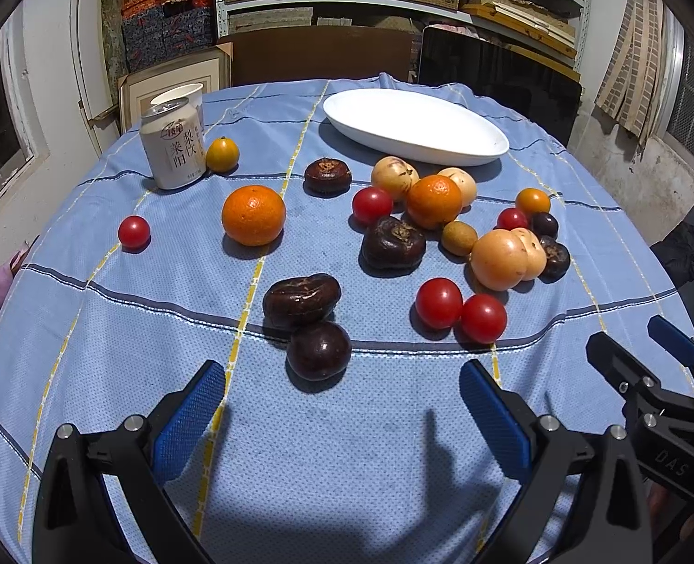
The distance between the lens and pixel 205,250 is 201 mm.
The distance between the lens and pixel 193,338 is 156 mm.
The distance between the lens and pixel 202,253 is 200 mm.
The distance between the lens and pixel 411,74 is 1067 mm.
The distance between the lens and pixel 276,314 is 143 mm.
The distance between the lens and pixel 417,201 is 205 mm.
